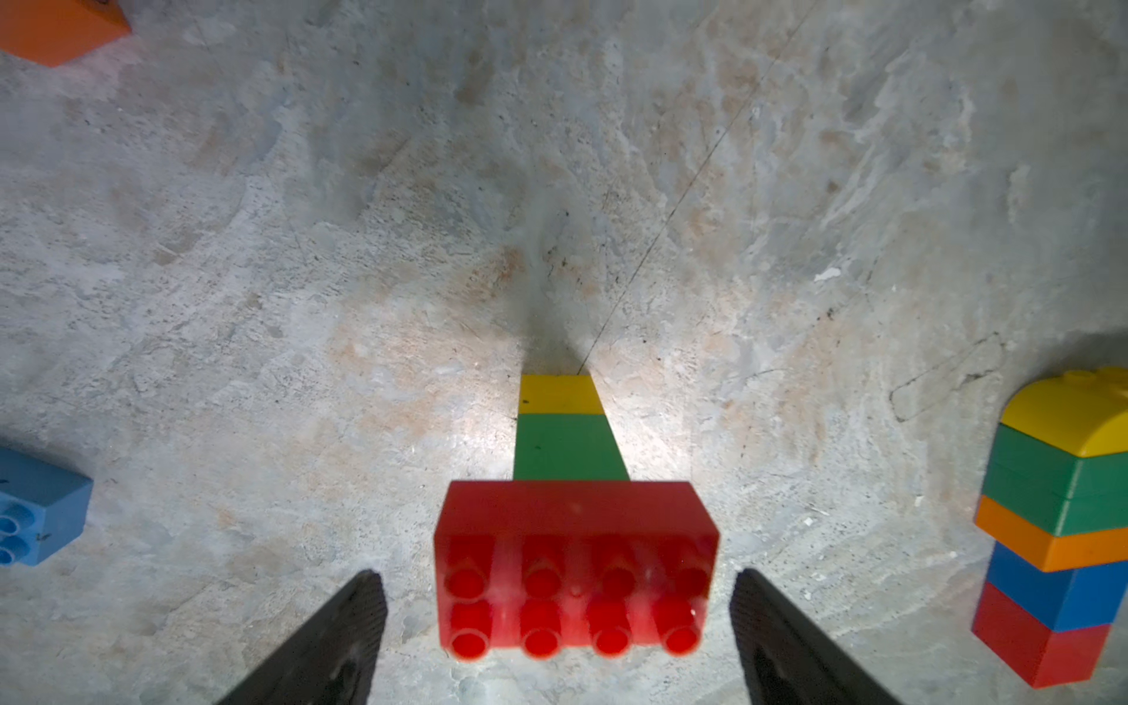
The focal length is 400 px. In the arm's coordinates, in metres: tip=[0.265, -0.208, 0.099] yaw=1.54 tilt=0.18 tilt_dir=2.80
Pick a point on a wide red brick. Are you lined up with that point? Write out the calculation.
Wide red brick: at (577, 567)
Spot straight below the gripper: (557, 584)
Gap right in the picture ≈ 0.005 m
Gap up in the picture ≈ 0.009 m
Picture right, in the arm's axes = (cos(yaw), sin(yaw)) = (cos(1.54), sin(1.54)) = (0.031, 1.000)
Picture up, in the arm's axes = (-sin(yaw), cos(yaw)) = (-1.000, 0.031)
Move = gap right × picture right + gap up × picture up = 0.005 × (0.031, 1.000) + 0.009 × (-1.000, 0.031) = (-0.009, 0.005) m
New position = tip + move = (0.265, -0.208) + (-0.009, 0.005) = (0.256, -0.203) m
Distance to move = √((-0.009)² + 0.005²) = 0.010 m
Lined up (within 0.02 m)? 0.010 < 0.02, so yes
